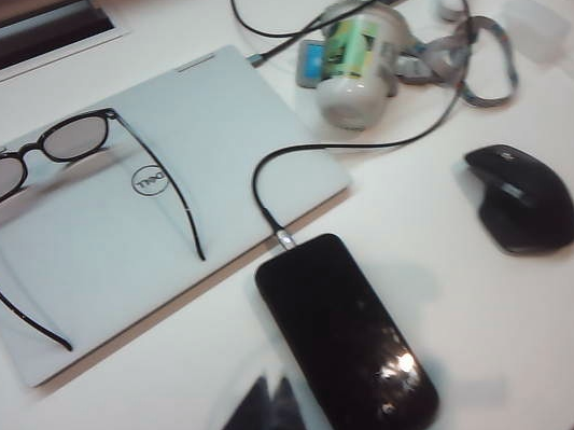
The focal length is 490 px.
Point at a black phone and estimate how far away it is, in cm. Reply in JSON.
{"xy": [375, 393], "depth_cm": 36.3}
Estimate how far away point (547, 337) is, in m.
0.411
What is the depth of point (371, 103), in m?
0.453
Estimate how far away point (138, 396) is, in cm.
35.6
